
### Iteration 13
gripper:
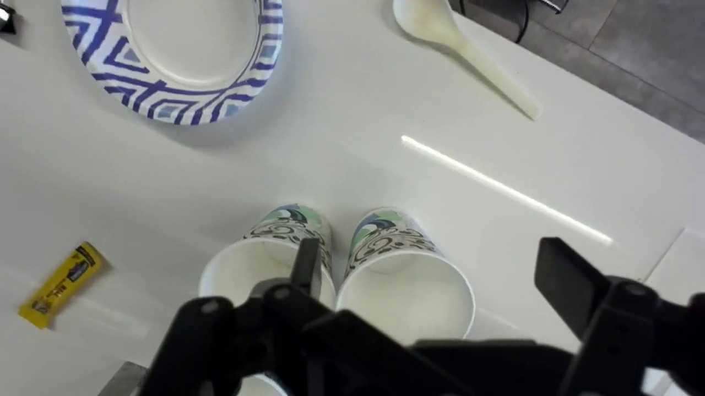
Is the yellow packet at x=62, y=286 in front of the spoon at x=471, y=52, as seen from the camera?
no
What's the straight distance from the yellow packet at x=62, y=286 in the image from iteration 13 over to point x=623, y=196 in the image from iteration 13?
0.504 m

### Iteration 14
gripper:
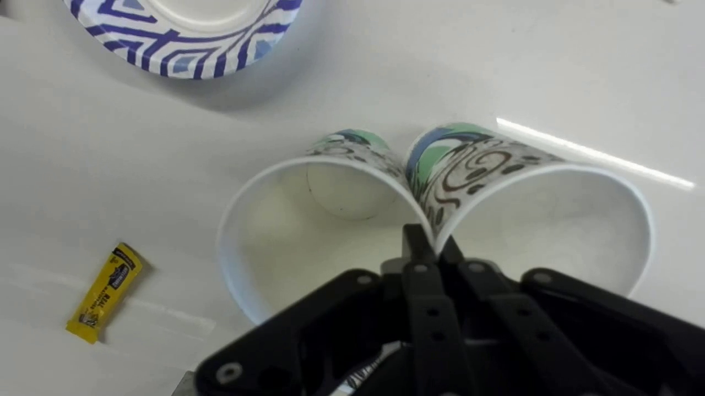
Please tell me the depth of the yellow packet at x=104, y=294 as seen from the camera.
0.330 m
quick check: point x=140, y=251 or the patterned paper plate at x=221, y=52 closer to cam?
the patterned paper plate at x=221, y=52
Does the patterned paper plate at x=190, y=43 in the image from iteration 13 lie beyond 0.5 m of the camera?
no
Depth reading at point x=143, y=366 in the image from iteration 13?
0.411 m
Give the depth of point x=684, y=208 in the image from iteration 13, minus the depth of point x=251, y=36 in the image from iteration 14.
0.122 m
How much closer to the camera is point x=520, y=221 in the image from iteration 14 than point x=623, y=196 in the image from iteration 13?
0.134 m
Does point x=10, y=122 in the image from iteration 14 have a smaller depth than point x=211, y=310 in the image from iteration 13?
no
